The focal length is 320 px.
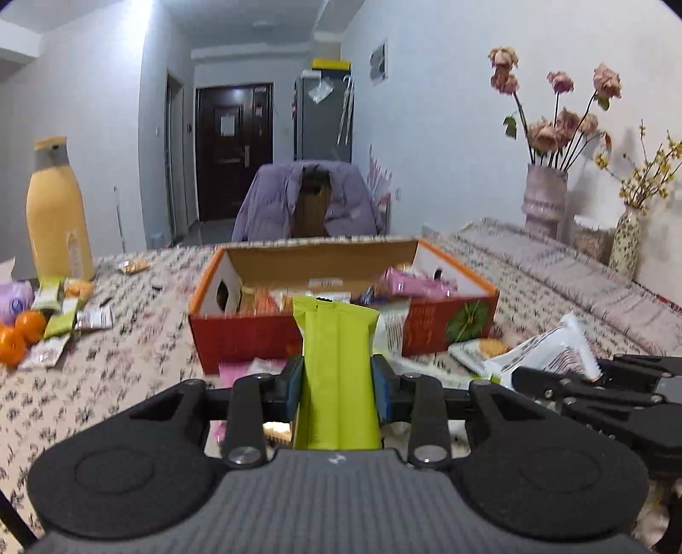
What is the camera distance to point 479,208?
1.233 meters

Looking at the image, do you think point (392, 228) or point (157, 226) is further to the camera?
point (157, 226)

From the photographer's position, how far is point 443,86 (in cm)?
131.2

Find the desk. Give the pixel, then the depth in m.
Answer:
(128, 383), 0.268 m

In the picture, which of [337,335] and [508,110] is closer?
[337,335]

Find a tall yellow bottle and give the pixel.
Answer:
(57, 213)

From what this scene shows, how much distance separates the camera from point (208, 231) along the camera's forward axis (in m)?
3.905

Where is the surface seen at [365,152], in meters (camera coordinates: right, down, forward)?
(0.236, -1.148, 2.606)

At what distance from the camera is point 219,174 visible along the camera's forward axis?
431.4 cm

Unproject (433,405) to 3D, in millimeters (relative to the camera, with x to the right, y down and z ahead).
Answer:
(27, 34, 82)

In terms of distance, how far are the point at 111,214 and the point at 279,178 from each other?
2.038 metres

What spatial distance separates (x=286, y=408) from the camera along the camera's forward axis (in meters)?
0.096

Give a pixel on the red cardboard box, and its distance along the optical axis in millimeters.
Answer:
(238, 341), 284 millimeters

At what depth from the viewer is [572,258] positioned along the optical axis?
62.7cm

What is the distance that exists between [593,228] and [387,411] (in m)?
0.797

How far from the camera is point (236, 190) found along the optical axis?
446.4 centimetres

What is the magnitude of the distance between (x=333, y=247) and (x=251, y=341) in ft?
0.841

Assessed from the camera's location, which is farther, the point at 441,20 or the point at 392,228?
the point at 392,228

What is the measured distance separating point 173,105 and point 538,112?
4003 millimetres

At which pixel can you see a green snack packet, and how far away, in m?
(339, 362), 0.134 m

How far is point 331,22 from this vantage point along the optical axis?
8.669 ft
